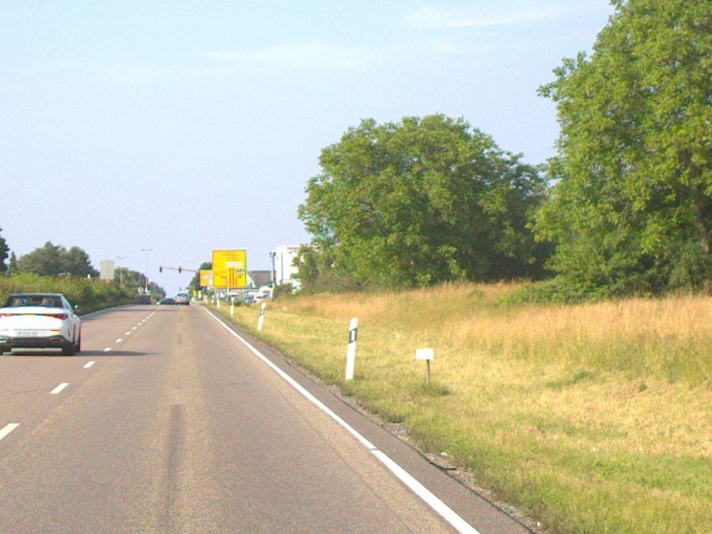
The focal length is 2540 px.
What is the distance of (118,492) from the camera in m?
18.9

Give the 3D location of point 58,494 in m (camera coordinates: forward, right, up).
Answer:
(18.56, -2.18, -1.66)

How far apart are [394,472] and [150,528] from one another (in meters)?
5.40

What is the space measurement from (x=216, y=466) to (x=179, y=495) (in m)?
3.06

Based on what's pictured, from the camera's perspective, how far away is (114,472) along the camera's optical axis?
67.6ft

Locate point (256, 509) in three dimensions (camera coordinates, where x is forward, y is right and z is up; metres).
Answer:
(17.73, -0.70, -1.68)

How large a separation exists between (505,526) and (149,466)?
227 inches

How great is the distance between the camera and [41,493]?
1851 centimetres

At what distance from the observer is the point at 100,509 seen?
17413 millimetres

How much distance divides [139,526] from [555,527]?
9.56 ft

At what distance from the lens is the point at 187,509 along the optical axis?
1754cm

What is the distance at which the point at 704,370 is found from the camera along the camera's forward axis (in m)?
36.0

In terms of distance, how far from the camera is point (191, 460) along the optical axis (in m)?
22.3

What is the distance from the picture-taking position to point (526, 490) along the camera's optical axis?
63.4ft

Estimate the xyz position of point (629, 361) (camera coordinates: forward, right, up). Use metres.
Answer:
(40.53, 4.33, -1.48)

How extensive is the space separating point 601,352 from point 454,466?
71.8 ft

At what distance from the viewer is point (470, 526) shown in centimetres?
1647

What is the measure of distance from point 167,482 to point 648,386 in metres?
17.8
